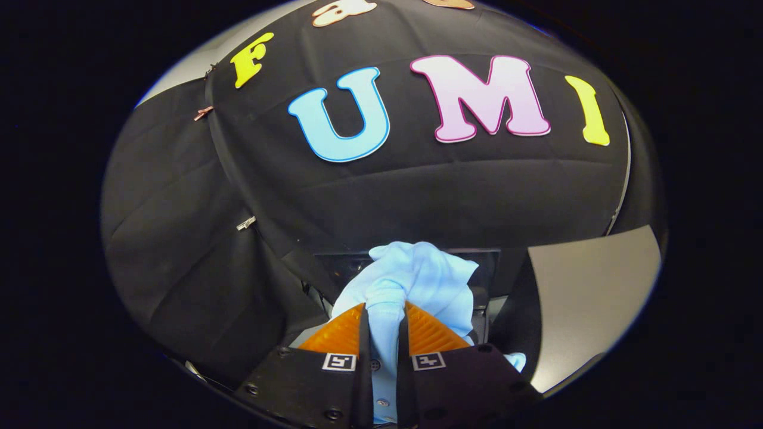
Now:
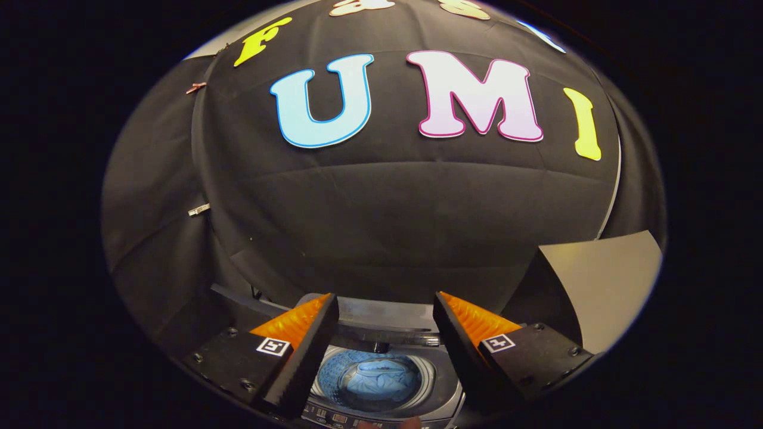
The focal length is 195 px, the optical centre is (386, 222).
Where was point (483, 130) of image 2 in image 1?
[493, 130]
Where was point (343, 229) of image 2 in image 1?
[382, 225]
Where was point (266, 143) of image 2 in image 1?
[299, 160]
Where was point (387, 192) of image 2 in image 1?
[416, 193]
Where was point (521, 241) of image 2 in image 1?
[540, 225]
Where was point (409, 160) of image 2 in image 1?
[431, 164]
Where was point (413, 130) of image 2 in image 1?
[430, 138]
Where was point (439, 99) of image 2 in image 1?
[449, 106]
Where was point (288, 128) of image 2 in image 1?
[317, 146]
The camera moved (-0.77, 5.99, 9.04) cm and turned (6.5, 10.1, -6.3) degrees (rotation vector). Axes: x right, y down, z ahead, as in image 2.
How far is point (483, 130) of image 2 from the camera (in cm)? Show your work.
Match in image 1: (493, 130)
Lens distortion: too large to triangulate
Depth ~ 38.9 cm
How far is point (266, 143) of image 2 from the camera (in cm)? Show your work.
Match in image 1: (299, 160)
Lens distortion: too large to triangulate
Depth ~ 46.2 cm
